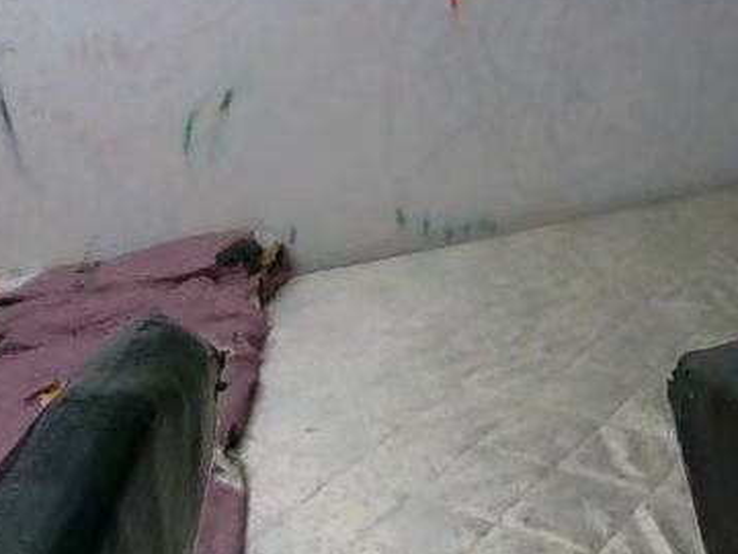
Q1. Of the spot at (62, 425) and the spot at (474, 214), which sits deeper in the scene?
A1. the spot at (474, 214)

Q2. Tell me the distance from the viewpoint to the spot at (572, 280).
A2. approximately 114.9 cm

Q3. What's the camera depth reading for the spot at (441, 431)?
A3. approximately 87.2 cm

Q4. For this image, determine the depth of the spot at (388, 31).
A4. approximately 128.5 cm

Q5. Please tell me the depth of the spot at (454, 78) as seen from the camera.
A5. approximately 131.0 cm

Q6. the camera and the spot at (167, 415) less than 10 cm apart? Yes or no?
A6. yes

